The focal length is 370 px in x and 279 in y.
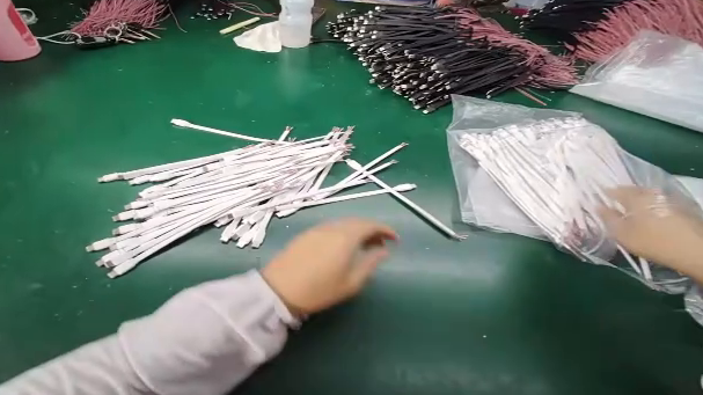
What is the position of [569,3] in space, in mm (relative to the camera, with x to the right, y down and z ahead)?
(607, -725, 1058)

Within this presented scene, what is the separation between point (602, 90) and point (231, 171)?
31.04 inches

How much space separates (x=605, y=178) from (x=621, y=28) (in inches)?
33.47

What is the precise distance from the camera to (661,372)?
0.395 m

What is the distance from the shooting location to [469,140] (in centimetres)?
60.4

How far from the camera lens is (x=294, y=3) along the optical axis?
2.247ft

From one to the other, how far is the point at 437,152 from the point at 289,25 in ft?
1.583

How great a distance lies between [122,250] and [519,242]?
1.504 ft

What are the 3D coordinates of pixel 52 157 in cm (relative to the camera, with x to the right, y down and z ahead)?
(-42.5, -7.4, 46.6)

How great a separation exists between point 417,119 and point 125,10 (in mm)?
738

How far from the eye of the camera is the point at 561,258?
476mm

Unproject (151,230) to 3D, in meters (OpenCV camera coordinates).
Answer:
(-0.226, 0.050, 0.392)

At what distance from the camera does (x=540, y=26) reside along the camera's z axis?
3.400 feet

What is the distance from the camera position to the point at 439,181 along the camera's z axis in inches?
21.10

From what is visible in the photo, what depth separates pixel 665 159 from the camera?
74.2 centimetres

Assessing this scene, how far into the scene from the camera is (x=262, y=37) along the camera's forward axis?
30.73 inches

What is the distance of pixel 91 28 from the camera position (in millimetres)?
681
